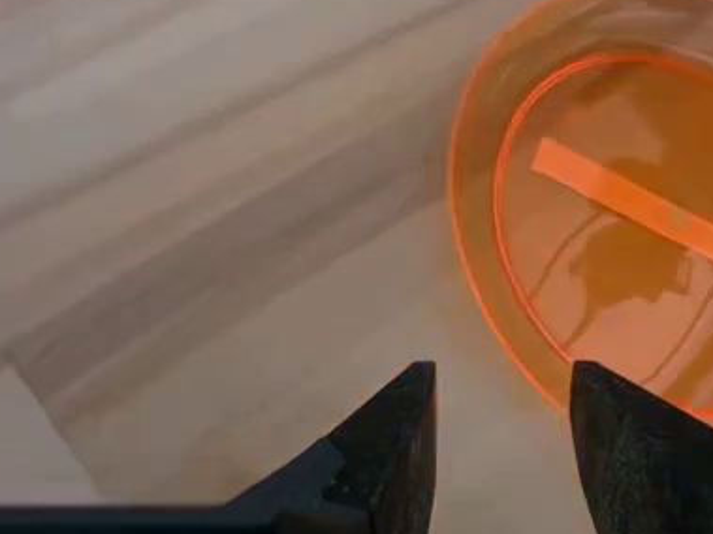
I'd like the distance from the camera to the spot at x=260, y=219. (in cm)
16.8
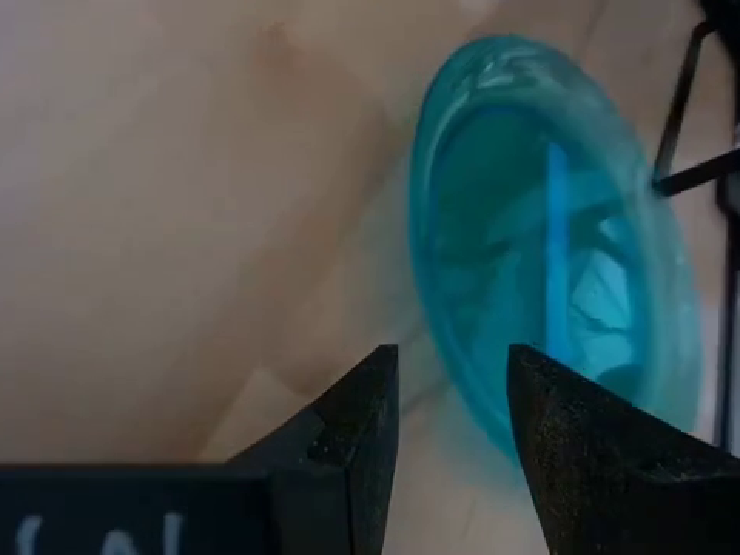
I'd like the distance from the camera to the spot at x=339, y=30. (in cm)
13.8
